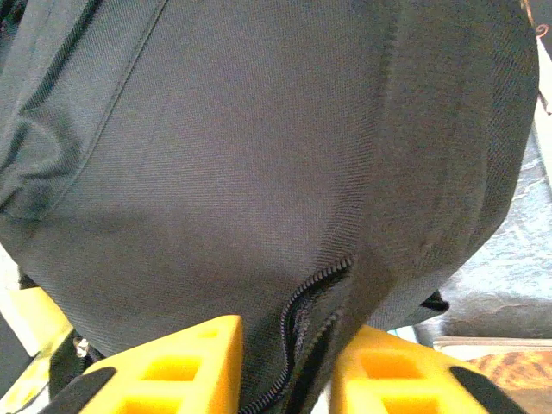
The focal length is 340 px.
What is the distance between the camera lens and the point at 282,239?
0.14m

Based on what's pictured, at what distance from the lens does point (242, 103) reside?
0.15 meters

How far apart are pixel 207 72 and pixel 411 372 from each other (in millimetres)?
150

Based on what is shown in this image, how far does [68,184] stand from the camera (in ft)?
0.64

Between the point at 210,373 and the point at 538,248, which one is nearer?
the point at 210,373

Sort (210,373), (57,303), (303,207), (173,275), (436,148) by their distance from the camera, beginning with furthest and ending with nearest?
(57,303) > (173,275) > (303,207) > (436,148) > (210,373)

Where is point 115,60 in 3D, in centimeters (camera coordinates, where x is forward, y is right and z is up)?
(17.9, -8.8, 7.7)

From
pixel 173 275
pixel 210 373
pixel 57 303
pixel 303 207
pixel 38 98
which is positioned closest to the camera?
pixel 210 373

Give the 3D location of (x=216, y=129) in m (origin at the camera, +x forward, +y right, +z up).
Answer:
(0.159, -0.029, 0.035)

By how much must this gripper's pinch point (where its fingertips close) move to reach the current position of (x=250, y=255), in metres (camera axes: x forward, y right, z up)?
(0.047, -0.012, 0.014)

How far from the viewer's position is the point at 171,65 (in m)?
0.17

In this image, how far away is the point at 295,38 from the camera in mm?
141

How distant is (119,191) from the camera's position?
6.98 inches

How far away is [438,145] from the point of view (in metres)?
0.10

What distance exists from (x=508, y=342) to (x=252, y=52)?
18.6 cm

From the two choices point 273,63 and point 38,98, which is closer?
point 273,63

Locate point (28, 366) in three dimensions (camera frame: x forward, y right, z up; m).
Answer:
(0.158, -0.119, -0.077)

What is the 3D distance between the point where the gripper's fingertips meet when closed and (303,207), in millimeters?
54

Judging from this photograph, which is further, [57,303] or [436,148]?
[57,303]

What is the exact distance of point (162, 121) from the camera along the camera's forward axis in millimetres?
171

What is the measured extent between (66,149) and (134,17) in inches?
3.25

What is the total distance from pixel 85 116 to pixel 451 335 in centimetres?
24.4

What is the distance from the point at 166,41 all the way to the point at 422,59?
0.13 m

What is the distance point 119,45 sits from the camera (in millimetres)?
177

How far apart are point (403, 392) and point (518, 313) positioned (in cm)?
15.9

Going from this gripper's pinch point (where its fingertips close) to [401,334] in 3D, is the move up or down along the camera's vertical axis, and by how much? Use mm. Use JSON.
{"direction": "down", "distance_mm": 46}

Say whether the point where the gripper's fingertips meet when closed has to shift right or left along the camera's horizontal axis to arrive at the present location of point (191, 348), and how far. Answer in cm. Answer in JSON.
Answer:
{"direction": "left", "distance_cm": 1.9}
